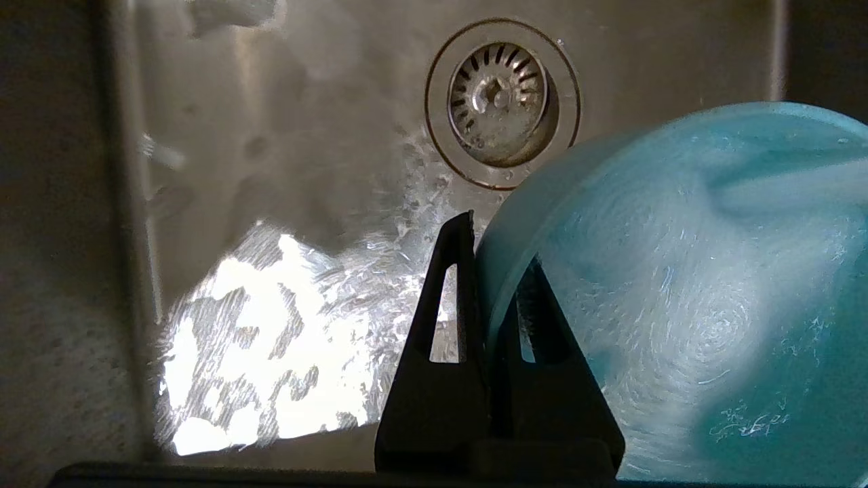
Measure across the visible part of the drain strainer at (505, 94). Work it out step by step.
Actual size ≈ 11.2 cm
Edges: (436, 146), (562, 53)
Size in pixels = √((562 − 436)² + (146 − 53)²) = 157 px
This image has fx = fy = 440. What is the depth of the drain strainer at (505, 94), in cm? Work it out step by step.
Depth = focal length × actual size / size in pixels = 440 × 11.2 / 157 = 31.4 cm
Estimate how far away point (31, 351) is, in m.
0.170
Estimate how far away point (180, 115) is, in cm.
25.4
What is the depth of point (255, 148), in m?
0.267
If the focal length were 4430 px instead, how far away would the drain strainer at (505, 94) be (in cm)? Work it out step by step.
Depth = focal length × actual size / size in pixels = 4430 × 11.2 / 157 = 316.0 cm
